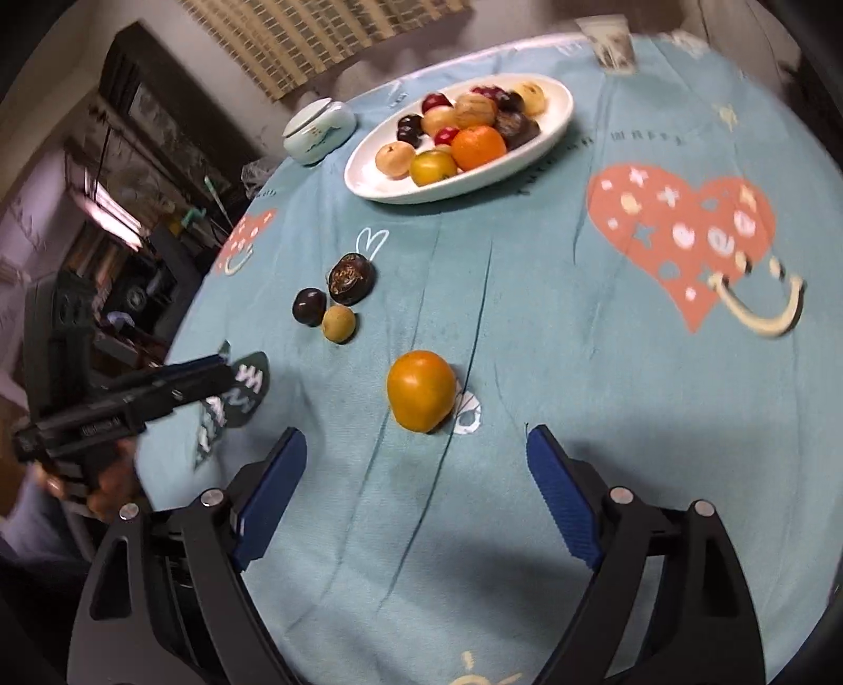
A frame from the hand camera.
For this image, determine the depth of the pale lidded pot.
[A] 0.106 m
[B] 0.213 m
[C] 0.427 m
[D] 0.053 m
[C]
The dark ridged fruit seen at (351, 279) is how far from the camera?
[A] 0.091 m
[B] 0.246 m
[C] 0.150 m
[B]
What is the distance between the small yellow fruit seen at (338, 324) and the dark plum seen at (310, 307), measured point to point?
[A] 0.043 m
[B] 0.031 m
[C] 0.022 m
[A]
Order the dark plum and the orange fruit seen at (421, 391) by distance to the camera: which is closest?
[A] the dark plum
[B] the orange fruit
[B]
